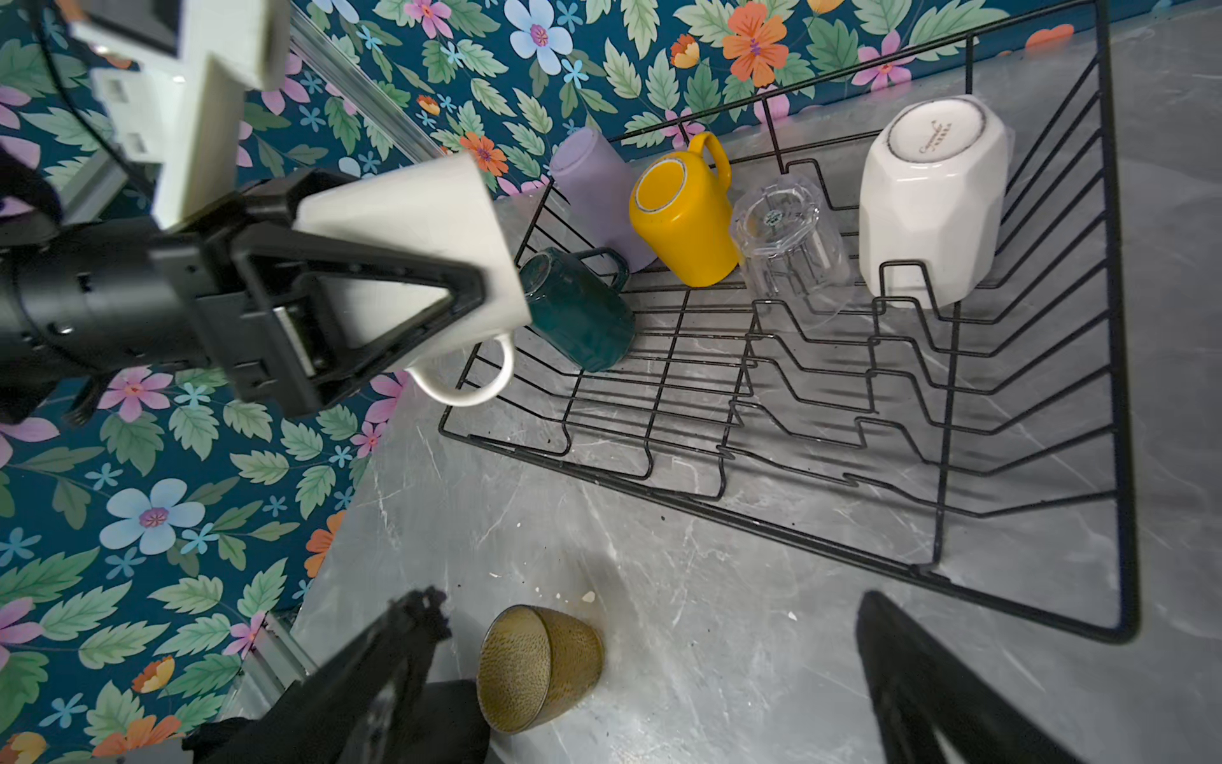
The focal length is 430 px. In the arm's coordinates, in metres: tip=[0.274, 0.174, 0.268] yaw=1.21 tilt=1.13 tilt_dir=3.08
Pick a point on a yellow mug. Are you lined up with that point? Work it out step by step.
Yellow mug: at (681, 208)
Where the gripper would land, going straight down: (842, 646)
Gap right in the image: about -0.030 m
Gap up in the image: about 0.284 m
Image right, in the arm's axes = (cos(yaw), sin(yaw)) = (cos(1.21), sin(1.21)) = (0.353, 0.936)
Image up, in the arm's axes = (-sin(yaw), cos(yaw)) = (-0.936, 0.353)
Move = gap right * image right + gap up * image up = -0.030 * (0.353, 0.936) + 0.284 * (-0.936, 0.353) = (-0.276, 0.072) m
New position = tip + move = (0.274, 0.174) + (-0.276, 0.072) = (-0.002, 0.246) m
Length of the move = sqrt((-0.276)^2 + 0.072^2) = 0.285 m
Lined up (within 0.02 m)? 0.285 >= 0.02, so no
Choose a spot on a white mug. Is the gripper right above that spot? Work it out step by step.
White mug: at (939, 155)
Where the gripper would land, going straight down: (842, 646)
Gap right in the image: about 0.126 m
Gap up in the image: about 0.208 m
Image right, in the arm's axes = (cos(yaw), sin(yaw)) = (cos(1.21), sin(1.21)) = (0.353, 0.936)
Image up, in the arm's axes = (-sin(yaw), cos(yaw)) = (-0.936, 0.353)
Move = gap right * image right + gap up * image up = 0.126 * (0.353, 0.936) + 0.208 * (-0.936, 0.353) = (-0.150, 0.191) m
New position = tip + move = (0.274, 0.174) + (-0.150, 0.191) = (0.124, 0.365) m
Length of the move = sqrt((-0.150)^2 + 0.191^2) = 0.243 m
Lined up (within 0.02 m)? 0.243 >= 0.02, so no
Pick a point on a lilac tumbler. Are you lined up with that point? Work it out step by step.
Lilac tumbler: at (592, 173)
Where the gripper would land, going straight down: (842, 646)
Gap right in the image: about -0.107 m
Gap up in the image: about 0.358 m
Image right, in the arm's axes = (cos(yaw), sin(yaw)) = (cos(1.21), sin(1.21)) = (0.353, 0.936)
Image up, in the arm's axes = (-sin(yaw), cos(yaw)) = (-0.936, 0.353)
Move = gap right * image right + gap up * image up = -0.107 * (0.353, 0.936) + 0.358 * (-0.936, 0.353) = (-0.373, 0.026) m
New position = tip + move = (0.274, 0.174) + (-0.373, 0.026) = (-0.099, 0.200) m
Length of the move = sqrt((-0.373)^2 + 0.026^2) = 0.374 m
Lined up (within 0.02 m)? 0.374 >= 0.02, so no
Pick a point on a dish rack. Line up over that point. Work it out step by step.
Dish rack: at (910, 441)
Where the gripper would land, going straight down: (842, 646)
Gap right in the image: about 0.074 m
Gap up in the image: about 0.115 m
Image right, in the arm's axes = (cos(yaw), sin(yaw)) = (cos(1.21), sin(1.21)) = (0.353, 0.936)
Image up, in the arm's axes = (-sin(yaw), cos(yaw)) = (-0.936, 0.353)
Move = gap right * image right + gap up * image up = 0.074 * (0.353, 0.936) + 0.115 * (-0.936, 0.353) = (-0.082, 0.110) m
New position = tip + move = (0.274, 0.174) + (-0.082, 0.110) = (0.192, 0.284) m
Length of the move = sqrt((-0.082)^2 + 0.110^2) = 0.137 m
Lined up to begin with (within 0.02 m)? 0.137 >= 0.02, so no
